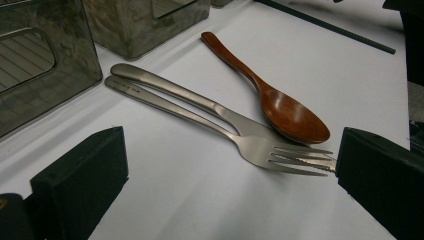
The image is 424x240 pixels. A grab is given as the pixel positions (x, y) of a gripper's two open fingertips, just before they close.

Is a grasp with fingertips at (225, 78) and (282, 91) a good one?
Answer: No

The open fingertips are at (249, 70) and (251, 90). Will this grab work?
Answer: No

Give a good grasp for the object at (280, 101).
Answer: [[236, 82], [263, 77]]

